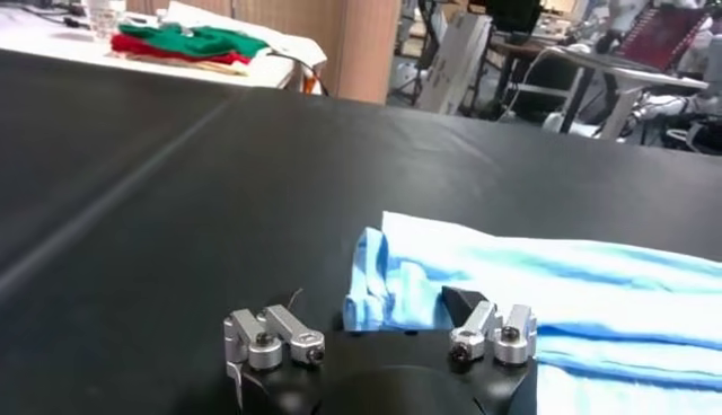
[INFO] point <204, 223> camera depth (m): 0.283
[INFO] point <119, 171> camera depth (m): 0.326
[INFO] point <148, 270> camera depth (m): 0.235
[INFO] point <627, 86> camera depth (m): 1.422
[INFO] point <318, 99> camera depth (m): 0.569
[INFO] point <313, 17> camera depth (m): 1.675
